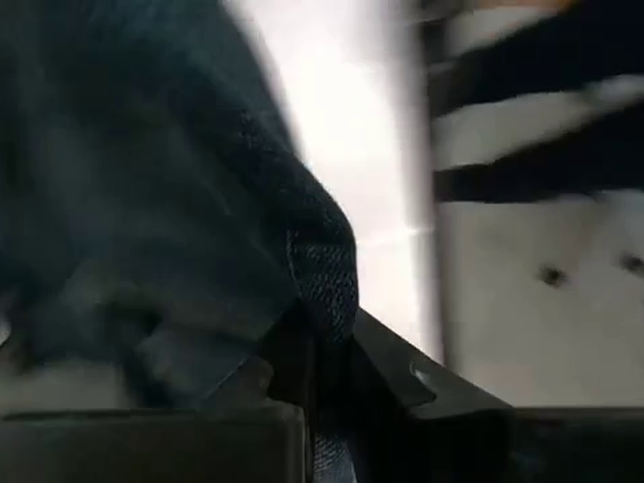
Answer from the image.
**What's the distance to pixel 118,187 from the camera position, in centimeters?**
21.5

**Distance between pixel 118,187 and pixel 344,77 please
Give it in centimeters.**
17.8

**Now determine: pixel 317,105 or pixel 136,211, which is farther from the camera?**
pixel 317,105

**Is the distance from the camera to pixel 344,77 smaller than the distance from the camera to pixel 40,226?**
No.

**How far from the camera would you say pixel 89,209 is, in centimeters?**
22.1

